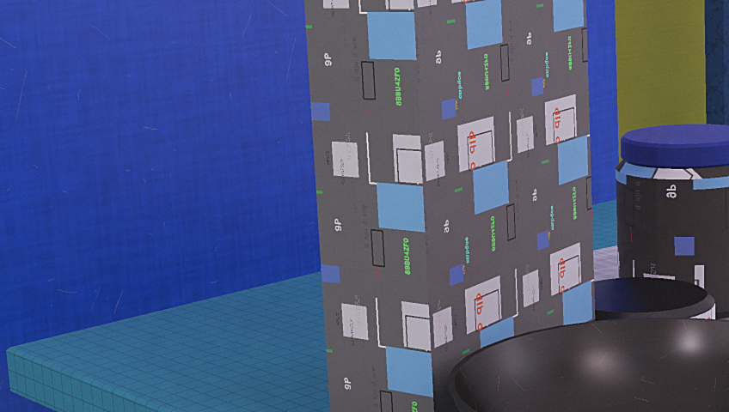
the jar at column 676, row 207 depth value - 36.7 inches.
the point at column 438, row 291 depth (from camera) - 28.7 inches.
camera depth of the point at column 382, row 215 - 28.7 inches.
the point at column 500, row 209 depth - 30.2 inches.
